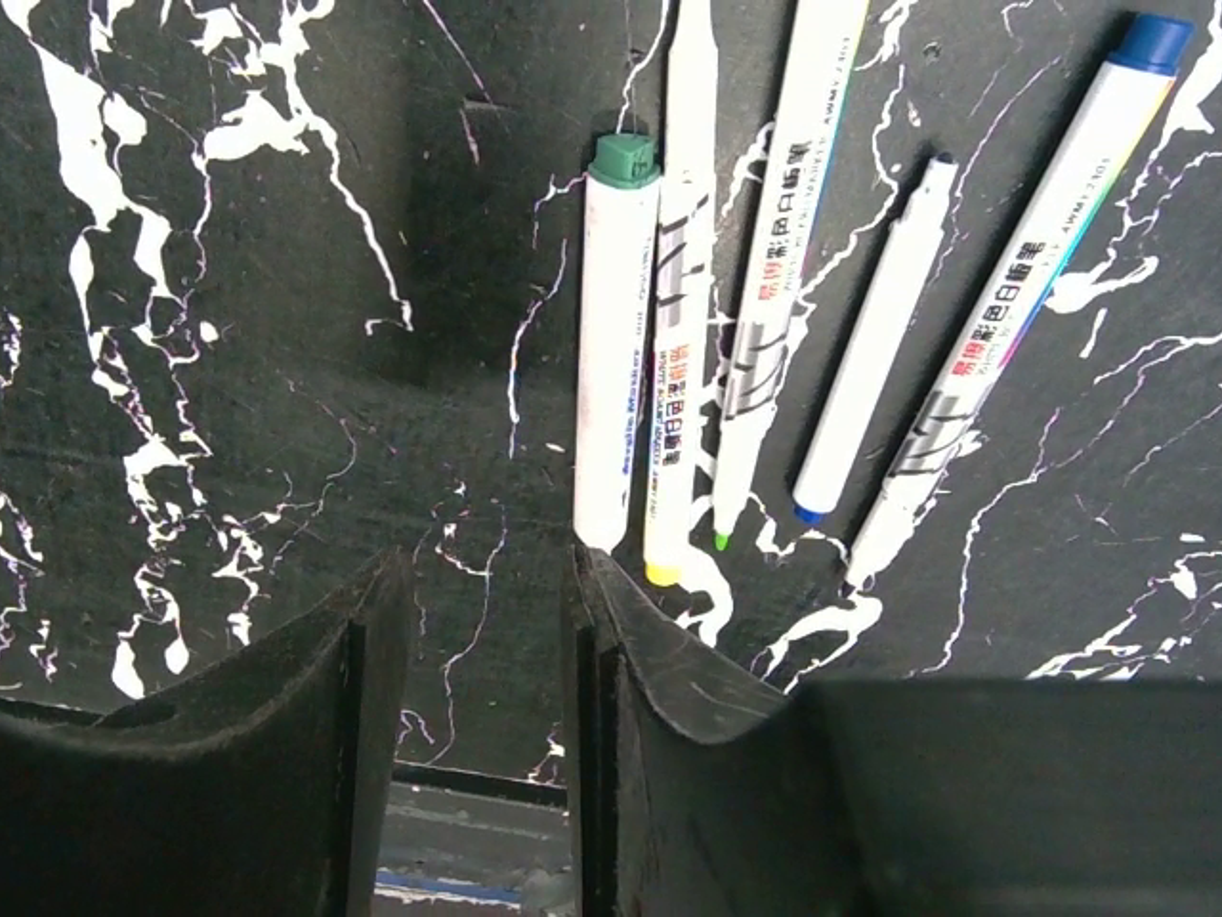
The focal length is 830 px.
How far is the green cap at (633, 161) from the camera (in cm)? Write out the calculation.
True size ≈ 1.1 cm
Edge pixels: (594, 161), (655, 161)
Size in the image = 655 − 594 = 61 px
Distance from the camera = focal length × true size ÷ size in the image = 830 × 1.1 ÷ 61 = 15.0 cm
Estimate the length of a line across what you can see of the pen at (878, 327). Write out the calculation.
True size ≈ 8.3 cm
Edge pixels: (802, 518), (948, 157)
Size in the image = √((948 − 802)² + (518 − 157)²) = 389 px
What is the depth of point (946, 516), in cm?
20.2
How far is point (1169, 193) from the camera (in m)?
0.15
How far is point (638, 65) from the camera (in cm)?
14.3
